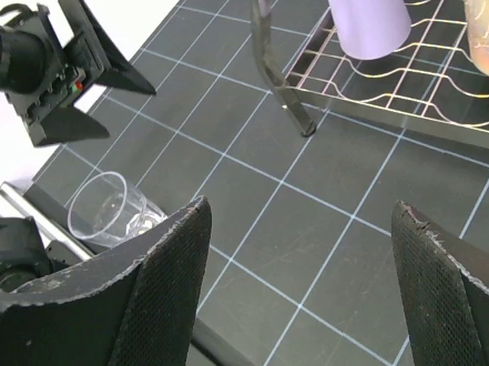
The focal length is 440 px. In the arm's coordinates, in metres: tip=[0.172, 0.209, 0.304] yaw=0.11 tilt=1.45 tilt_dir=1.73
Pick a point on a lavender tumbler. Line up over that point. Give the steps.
Lavender tumbler: pixel (374, 23)
Going straight down, the gripper lands at: (429, 343)
Error right in the image: about 0.000 m
Error up in the image: about 0.304 m
Image right, in the arm's axes = (cos(yaw), sin(yaw)) = (cos(0.11), sin(0.11)) = (0.994, 0.110)
Image up, in the arm's axes = (-sin(yaw), cos(yaw)) = (-0.110, 0.994)
Move = error right * image right + error up * image up = 0.000 * (0.994, 0.110) + 0.304 * (-0.110, 0.994) = (-0.033, 0.302) m
New position = tip + move = (0.172, 0.209) + (-0.033, 0.302) = (0.139, 0.511) m
Length of the move = sqrt((-0.033)^2 + 0.302^2) = 0.304 m
Lined up before moving (within 0.02 m)? 0.304 >= 0.02, so no
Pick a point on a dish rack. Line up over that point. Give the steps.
Dish rack: pixel (428, 90)
Going straight down, the gripper lands at: (429, 343)
Error right in the image: about 0.039 m
Error up in the image: about 0.274 m
Image right, in the arm's axes = (cos(yaw), sin(yaw)) = (cos(0.11), sin(0.11)) = (0.994, 0.110)
Image up, in the arm's axes = (-sin(yaw), cos(yaw)) = (-0.110, 0.994)
Move = error right * image right + error up * image up = 0.039 * (0.994, 0.110) + 0.274 * (-0.110, 0.994) = (0.009, 0.277) m
New position = tip + move = (0.172, 0.209) + (0.009, 0.277) = (0.181, 0.486) m
Length of the move = sqrt(0.009^2 + 0.277^2) = 0.277 m
Lined up before moving (within 0.02 m)? 0.277 >= 0.02, so no
